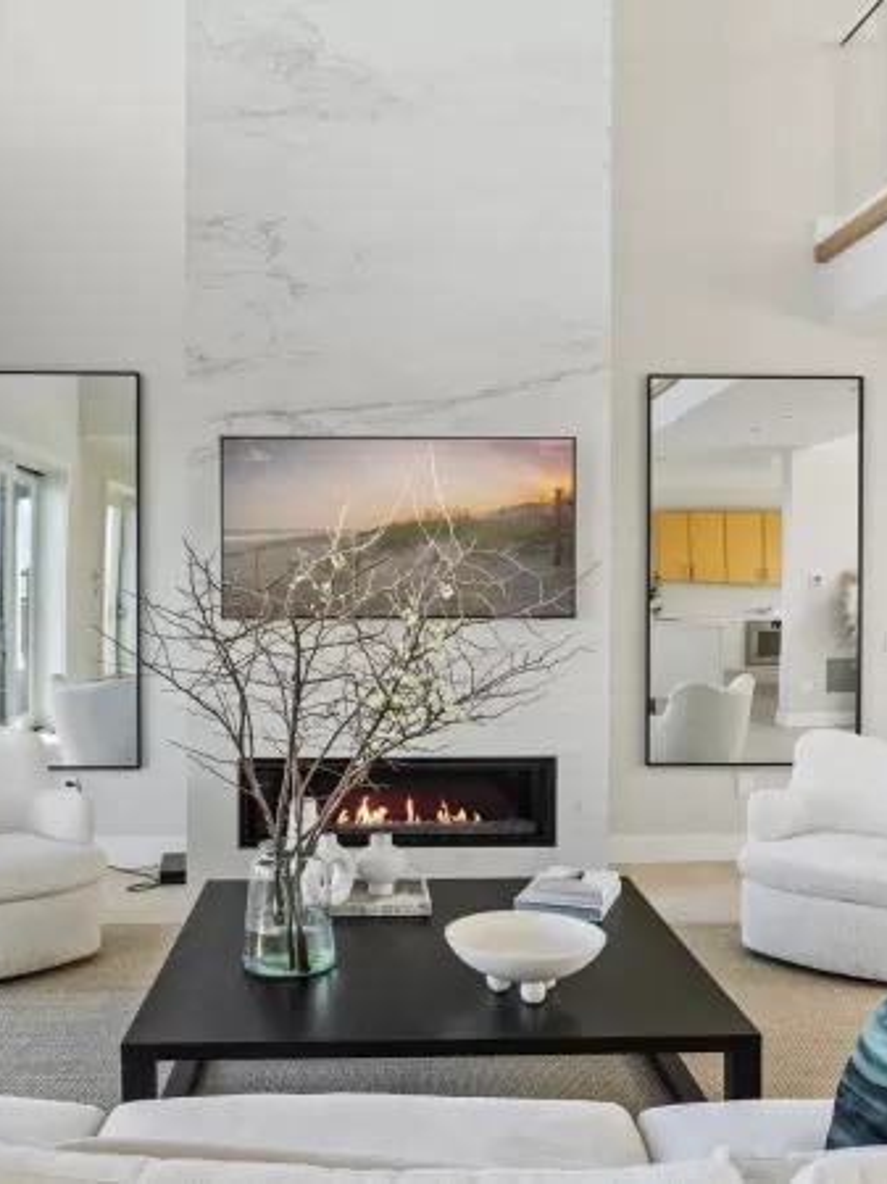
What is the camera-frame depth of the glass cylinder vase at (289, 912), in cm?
287.1
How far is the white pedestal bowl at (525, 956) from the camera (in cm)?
280.3
